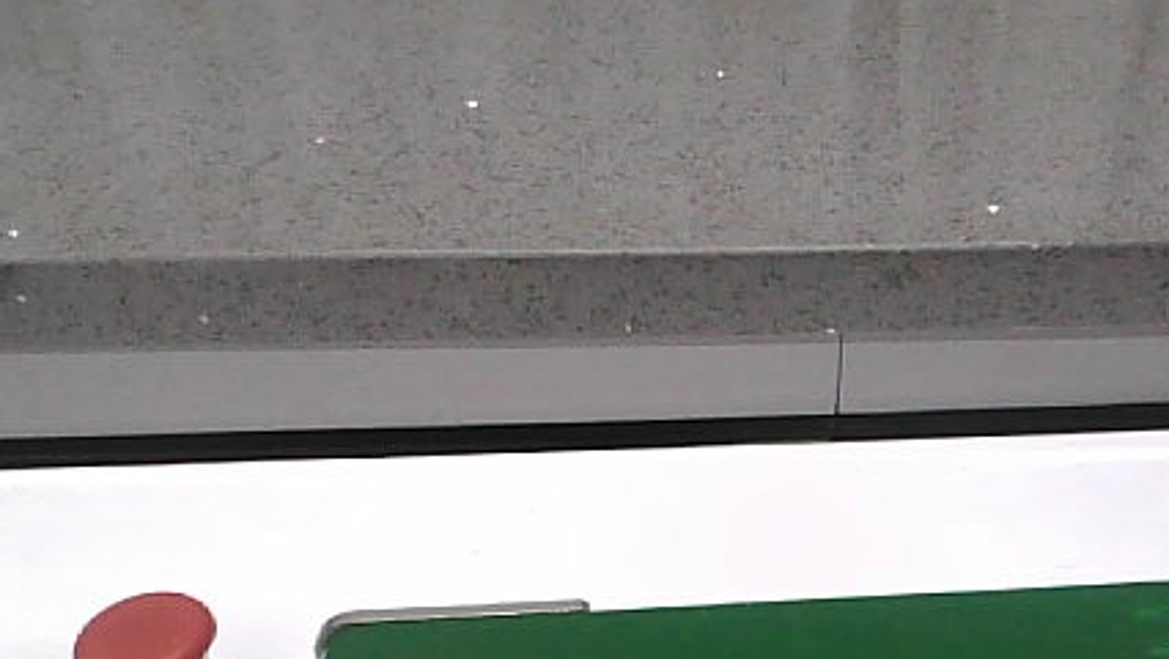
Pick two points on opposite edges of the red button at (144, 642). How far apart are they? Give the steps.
Physical size ≈ 3.7 cm
Opposite edges: (78, 642), (212, 642)
Apparent size = 212 - 78 = 134 px
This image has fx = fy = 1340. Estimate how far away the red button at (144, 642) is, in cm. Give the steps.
Depth = focal length * physical size / apparent size = 1340 * 3.7 / 134 = 37.0 cm
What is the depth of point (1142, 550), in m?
0.539
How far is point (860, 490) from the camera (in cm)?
56.9
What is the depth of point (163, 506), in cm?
55.6
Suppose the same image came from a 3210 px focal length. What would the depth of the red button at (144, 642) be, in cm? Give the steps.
Depth = focal length * physical size / apparent size = 3210 * 3.7 / 134 = 88.6 cm
